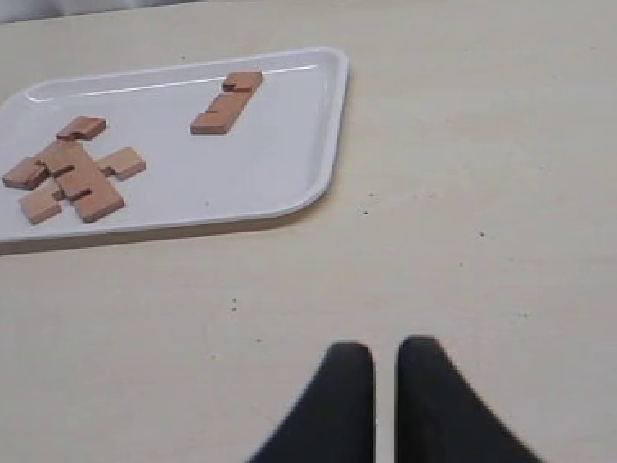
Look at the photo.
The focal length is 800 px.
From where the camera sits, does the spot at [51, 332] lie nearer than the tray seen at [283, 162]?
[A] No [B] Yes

B

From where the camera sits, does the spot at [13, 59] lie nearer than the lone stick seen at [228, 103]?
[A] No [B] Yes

A

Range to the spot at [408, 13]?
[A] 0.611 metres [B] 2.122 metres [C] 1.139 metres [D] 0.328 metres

A

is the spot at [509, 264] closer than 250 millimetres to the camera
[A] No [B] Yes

A

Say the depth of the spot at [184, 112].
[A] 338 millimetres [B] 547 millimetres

B

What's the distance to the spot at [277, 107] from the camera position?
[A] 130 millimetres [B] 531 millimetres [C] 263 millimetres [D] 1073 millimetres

B

